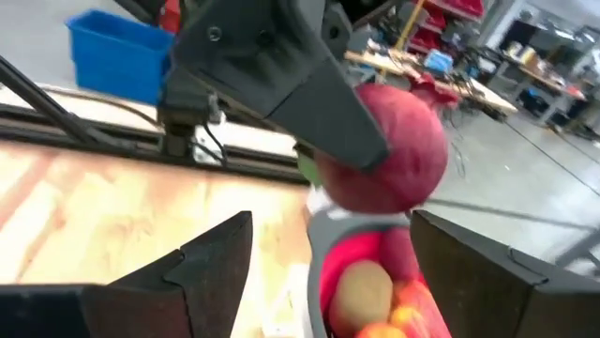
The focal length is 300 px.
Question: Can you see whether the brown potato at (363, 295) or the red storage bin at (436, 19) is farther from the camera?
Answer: My answer is the red storage bin.

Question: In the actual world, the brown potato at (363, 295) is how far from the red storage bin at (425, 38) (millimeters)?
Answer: Roughly 5364 mm.

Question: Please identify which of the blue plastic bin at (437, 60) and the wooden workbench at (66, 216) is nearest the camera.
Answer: Pretty sure it's the wooden workbench.

